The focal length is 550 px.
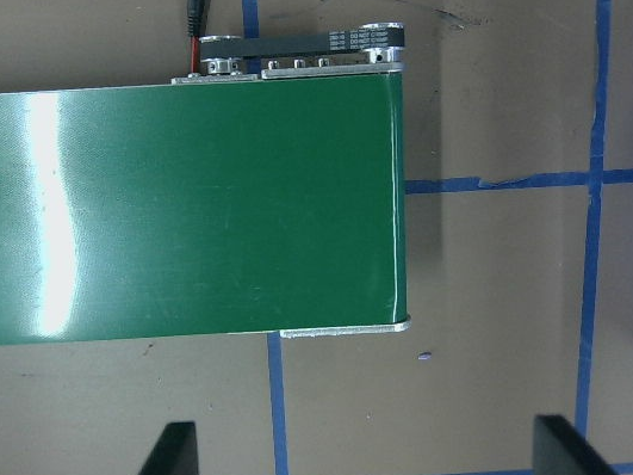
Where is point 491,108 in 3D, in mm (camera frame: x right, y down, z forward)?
(121, -89, 376)

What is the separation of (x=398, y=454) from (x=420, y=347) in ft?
0.298

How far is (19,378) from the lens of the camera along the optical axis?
0.421 m

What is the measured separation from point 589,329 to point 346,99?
26.2 cm

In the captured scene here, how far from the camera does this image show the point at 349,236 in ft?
1.080

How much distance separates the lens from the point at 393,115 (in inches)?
12.33

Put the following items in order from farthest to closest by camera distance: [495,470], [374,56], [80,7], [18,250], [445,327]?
[495,470] > [445,327] > [80,7] > [18,250] > [374,56]

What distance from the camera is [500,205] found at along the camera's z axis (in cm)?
39.2

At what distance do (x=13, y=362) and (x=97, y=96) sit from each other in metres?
0.227

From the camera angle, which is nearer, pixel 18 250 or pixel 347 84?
pixel 347 84

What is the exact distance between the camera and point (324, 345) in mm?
416

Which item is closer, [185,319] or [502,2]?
[185,319]

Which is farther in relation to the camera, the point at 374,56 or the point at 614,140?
the point at 614,140

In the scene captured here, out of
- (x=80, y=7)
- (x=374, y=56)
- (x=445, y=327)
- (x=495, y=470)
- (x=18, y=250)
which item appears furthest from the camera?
(x=495, y=470)

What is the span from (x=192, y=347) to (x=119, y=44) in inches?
8.67

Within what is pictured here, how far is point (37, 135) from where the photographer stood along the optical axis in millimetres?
318

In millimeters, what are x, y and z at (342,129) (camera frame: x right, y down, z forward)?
(15, -62, 315)

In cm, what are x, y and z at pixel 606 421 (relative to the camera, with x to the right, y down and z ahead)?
(22.8, 14.5, 43.3)

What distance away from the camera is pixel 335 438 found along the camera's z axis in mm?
435

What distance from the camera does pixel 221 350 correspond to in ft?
1.368

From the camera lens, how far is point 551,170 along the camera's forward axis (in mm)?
386

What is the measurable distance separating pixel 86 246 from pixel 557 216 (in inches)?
12.51

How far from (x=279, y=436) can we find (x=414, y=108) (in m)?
0.268
